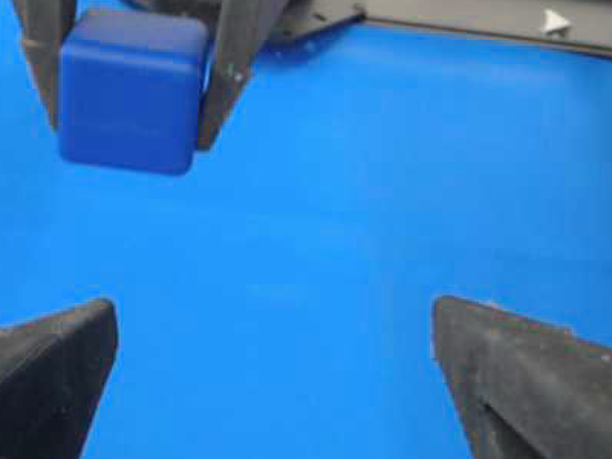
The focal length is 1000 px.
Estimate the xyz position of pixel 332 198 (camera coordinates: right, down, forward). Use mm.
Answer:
(16, -19, 604)

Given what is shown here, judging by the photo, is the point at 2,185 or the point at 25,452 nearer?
the point at 25,452

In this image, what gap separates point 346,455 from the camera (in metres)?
0.457

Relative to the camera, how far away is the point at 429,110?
694 millimetres

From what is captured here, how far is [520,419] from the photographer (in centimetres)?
11.9

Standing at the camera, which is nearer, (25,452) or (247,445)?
(25,452)

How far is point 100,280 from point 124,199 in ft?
0.225

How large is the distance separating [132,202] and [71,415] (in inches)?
17.48

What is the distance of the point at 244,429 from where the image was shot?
45.9 centimetres

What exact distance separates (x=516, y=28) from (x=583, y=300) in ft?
1.048

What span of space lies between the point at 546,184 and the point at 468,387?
52.8 centimetres

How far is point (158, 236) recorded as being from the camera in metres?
0.553

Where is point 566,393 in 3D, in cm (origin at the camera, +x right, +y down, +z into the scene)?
(2.7, 1.7, 10.4)

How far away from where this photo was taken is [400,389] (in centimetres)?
49.3

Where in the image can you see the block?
(130, 94)

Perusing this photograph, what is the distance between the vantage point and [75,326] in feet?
0.438

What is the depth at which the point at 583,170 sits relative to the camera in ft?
2.193

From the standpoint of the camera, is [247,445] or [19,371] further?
[247,445]
